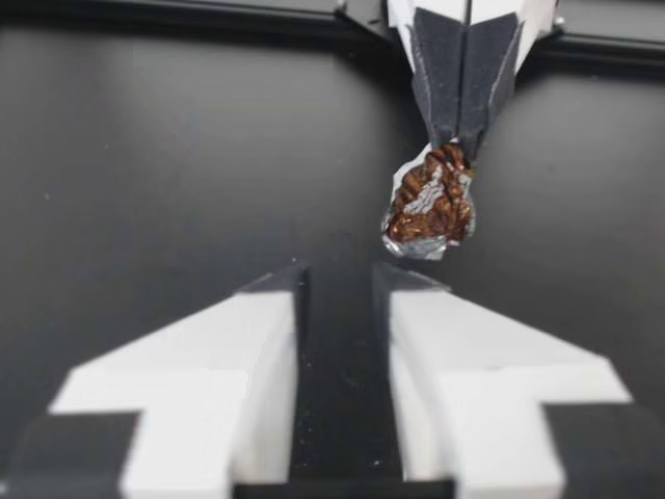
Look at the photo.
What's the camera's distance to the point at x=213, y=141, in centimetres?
47.6 cm
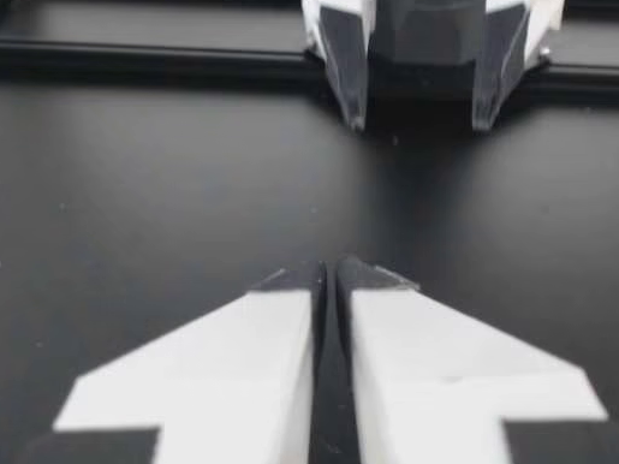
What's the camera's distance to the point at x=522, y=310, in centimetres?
41.9 cm
